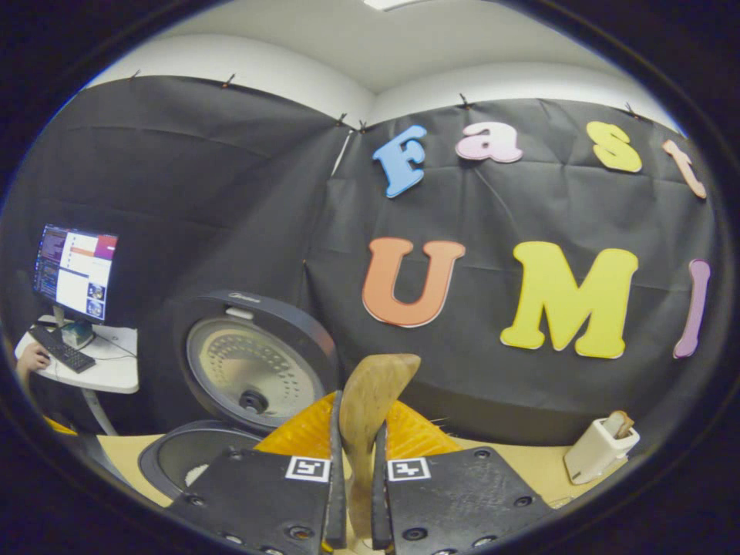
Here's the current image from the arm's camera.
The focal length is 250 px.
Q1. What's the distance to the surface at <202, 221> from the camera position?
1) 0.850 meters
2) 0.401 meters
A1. 1)

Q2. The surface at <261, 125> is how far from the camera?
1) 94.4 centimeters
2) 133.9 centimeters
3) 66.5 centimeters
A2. 1)

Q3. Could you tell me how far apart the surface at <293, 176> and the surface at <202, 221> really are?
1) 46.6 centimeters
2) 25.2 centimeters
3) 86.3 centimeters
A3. 1)

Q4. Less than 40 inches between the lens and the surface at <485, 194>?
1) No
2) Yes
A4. 2)

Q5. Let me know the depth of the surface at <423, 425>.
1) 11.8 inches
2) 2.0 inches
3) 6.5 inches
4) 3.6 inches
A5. 4)

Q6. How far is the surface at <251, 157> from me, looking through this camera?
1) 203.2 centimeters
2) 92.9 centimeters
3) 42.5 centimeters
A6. 2)

